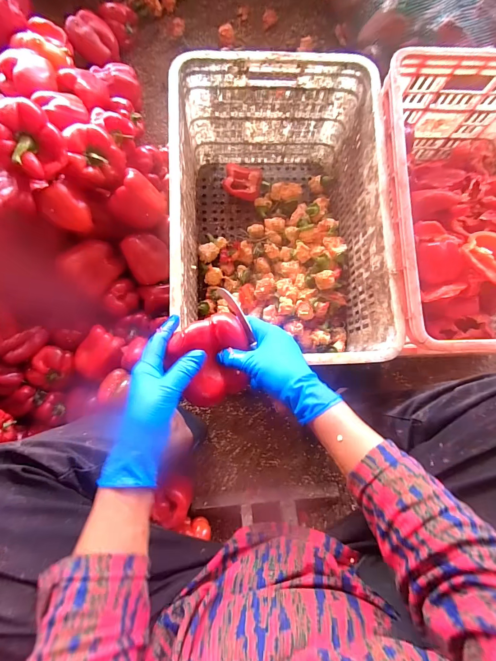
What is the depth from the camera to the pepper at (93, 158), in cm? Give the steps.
Edge pixels: (93, 124), (93, 190)
Real size across the line of sight ≈ 11.7 cm
Size in the image = 190 - 124 = 66 px
Focal length ≈ 330 px
Depth = focal length * real size / size in the image = 330 * 11.7 / 66 = 58.5 cm
